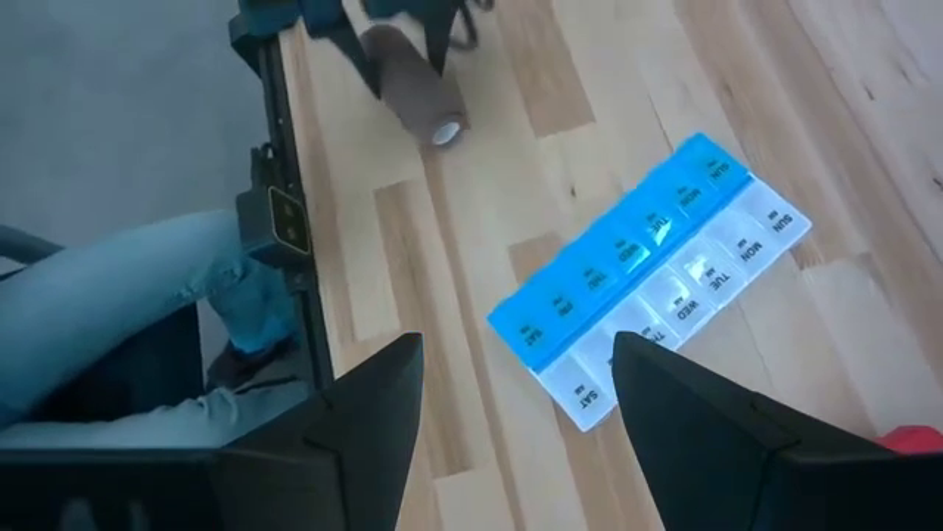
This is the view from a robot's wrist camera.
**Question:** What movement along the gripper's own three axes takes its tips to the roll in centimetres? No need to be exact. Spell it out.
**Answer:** five centimetres left, then five centimetres up, then twenty-eight centimetres forward

